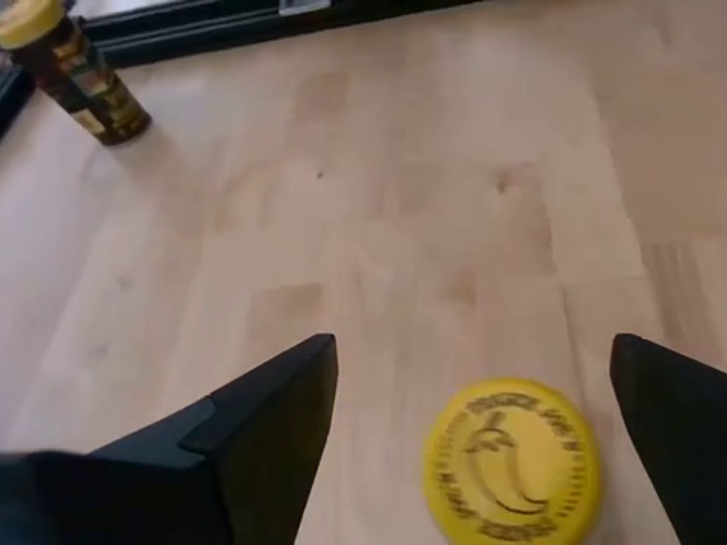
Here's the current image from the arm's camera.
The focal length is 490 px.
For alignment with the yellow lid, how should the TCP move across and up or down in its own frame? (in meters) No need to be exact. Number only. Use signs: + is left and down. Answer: [-0.01, +0.03]
